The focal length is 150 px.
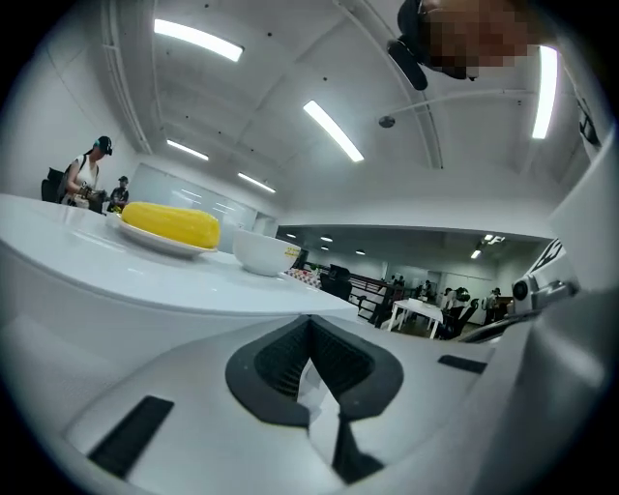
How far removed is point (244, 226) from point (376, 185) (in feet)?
14.540

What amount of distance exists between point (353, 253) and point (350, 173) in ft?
8.685

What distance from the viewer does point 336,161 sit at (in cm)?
348.6

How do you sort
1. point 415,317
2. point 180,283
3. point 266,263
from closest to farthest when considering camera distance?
point 180,283 < point 266,263 < point 415,317

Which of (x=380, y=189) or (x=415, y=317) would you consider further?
(x=415, y=317)

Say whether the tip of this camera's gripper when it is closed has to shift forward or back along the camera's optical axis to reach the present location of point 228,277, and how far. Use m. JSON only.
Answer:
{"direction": "forward", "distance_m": 0.024}

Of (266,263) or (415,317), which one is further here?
(415,317)

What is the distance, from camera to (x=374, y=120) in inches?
76.67

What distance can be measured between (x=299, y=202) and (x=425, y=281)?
5.612 m

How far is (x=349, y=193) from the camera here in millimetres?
3545

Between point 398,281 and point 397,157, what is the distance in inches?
164.07

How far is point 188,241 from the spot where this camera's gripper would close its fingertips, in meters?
0.155

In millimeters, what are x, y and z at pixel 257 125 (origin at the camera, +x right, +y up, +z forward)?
(-1217, 2872, 2791)

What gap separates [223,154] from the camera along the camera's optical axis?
389.4 cm

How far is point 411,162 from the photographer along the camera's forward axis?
8.203 ft

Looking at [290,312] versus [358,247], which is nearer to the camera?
[290,312]

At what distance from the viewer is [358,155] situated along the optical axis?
6.554ft

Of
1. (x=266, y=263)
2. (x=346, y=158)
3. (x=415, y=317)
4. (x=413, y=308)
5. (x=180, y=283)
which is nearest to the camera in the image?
(x=180, y=283)

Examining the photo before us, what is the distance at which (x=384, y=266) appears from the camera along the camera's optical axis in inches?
176.38

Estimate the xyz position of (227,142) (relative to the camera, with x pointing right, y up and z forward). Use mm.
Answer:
(-2376, 3025, 3434)

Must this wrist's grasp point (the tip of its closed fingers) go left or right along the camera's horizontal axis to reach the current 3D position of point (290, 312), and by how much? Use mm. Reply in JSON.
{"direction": "left", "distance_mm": 23}

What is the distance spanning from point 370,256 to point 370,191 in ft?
7.696

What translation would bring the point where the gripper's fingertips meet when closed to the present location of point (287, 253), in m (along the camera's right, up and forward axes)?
(-0.033, 0.044, 0.062)

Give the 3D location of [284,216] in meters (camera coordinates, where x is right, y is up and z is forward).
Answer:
(-0.919, 1.129, 5.457)

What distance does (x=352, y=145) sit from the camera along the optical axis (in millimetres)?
1843

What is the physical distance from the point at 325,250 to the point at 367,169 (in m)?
3.205

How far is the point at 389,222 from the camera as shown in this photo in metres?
2.725
